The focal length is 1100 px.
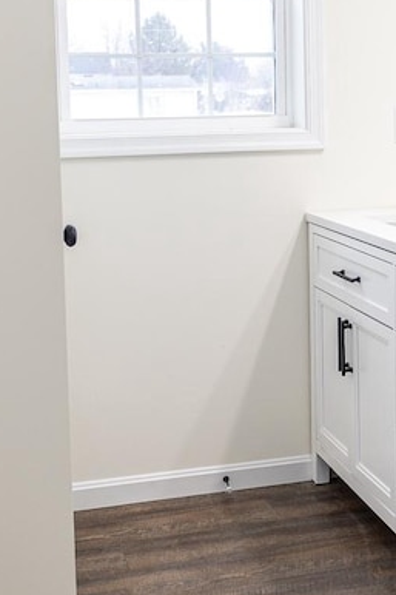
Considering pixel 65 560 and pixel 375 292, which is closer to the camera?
pixel 65 560

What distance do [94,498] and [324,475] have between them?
29.5 inches

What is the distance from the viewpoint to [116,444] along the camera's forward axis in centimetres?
346

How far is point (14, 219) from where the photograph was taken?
2.23 meters

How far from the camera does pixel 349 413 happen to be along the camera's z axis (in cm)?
323

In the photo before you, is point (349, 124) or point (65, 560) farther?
point (349, 124)

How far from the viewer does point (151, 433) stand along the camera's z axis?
3485 mm

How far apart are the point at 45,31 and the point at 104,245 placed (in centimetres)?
123

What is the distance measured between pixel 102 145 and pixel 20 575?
143cm

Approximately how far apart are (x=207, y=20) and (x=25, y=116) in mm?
1394

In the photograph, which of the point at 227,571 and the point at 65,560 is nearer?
the point at 65,560

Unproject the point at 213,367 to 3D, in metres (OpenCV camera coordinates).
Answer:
(0.05, 0.22, 3.50)

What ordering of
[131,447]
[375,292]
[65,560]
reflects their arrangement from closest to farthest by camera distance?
1. [65,560]
2. [375,292]
3. [131,447]

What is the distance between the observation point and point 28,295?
226 cm

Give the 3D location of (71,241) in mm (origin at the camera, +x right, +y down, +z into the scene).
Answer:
(-295, -133, 2596)

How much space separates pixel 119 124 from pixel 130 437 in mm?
974

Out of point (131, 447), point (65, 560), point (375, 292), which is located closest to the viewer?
point (65, 560)

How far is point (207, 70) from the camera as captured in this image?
11.4ft

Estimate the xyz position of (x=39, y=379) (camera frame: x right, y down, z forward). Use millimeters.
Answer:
(-326, 169, 2298)

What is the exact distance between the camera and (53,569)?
7.74 feet

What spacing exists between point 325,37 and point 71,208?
96 cm

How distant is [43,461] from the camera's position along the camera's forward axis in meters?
2.33

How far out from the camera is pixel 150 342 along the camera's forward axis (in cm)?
344
